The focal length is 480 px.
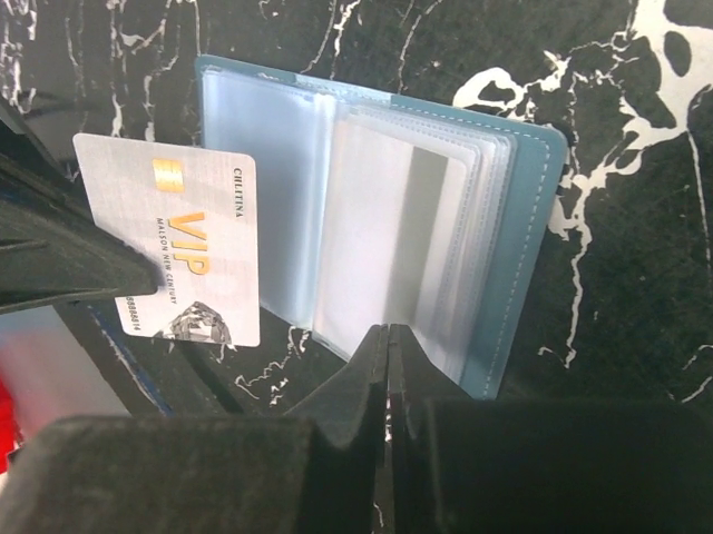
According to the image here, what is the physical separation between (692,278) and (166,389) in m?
0.332

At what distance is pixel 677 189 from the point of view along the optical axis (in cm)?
11.1

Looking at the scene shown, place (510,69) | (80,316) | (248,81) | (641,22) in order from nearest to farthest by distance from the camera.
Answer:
(641,22) → (510,69) → (248,81) → (80,316)

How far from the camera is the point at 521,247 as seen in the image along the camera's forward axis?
0.137 meters

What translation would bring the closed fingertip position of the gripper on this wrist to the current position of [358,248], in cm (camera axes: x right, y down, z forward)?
(-0.9, -2.7, 2.2)

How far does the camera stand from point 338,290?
18.5cm

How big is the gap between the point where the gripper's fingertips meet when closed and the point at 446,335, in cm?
2.1

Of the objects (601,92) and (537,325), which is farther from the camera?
(537,325)

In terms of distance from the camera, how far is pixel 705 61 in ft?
0.332

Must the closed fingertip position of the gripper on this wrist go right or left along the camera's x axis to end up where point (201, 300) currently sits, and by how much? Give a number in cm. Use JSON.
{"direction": "left", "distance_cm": 6.9}

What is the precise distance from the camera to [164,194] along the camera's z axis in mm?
162

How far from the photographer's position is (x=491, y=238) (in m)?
0.138

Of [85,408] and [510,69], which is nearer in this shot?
[510,69]

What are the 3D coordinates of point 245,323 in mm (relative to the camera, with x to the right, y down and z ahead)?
(-43, 22, 195)

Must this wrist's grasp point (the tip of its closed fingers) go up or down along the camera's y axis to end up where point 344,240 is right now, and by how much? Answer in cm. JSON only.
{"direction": "up", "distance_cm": 3.0}

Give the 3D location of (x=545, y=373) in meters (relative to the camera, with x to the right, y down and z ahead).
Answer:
(0.060, 0.034, 0.148)

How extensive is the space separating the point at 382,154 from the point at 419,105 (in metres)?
0.019

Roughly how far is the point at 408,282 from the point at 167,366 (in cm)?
24.0

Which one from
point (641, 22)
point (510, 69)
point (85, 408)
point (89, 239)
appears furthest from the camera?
point (85, 408)

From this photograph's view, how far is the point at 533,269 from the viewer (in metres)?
0.139

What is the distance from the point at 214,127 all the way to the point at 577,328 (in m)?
0.162

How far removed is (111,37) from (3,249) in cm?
15.3

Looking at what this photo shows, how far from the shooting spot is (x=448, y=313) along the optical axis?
153mm

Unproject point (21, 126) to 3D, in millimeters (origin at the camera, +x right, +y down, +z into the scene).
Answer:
(-252, -107, 385)

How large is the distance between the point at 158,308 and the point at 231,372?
3.93 inches

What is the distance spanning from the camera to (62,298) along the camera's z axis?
176mm

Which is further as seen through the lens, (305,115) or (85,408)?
(85,408)
